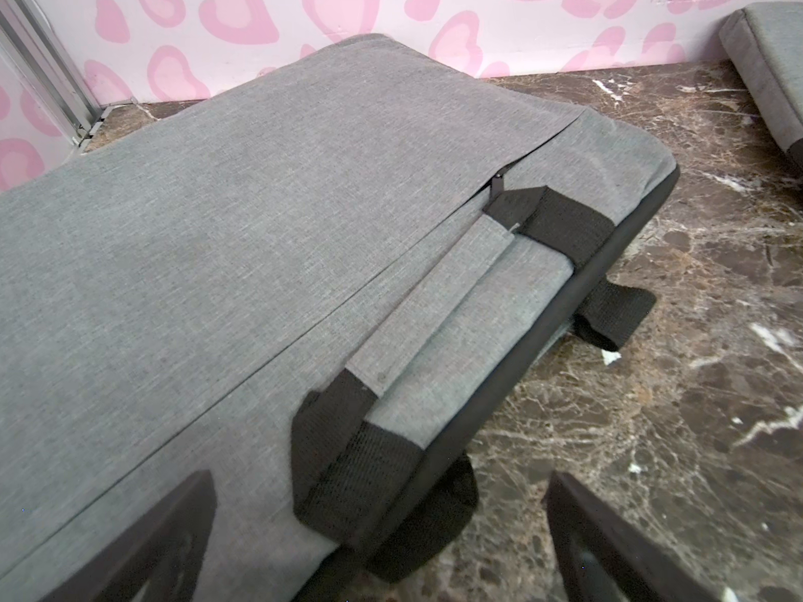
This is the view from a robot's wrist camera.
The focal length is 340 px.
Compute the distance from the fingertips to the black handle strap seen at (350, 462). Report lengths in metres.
0.027
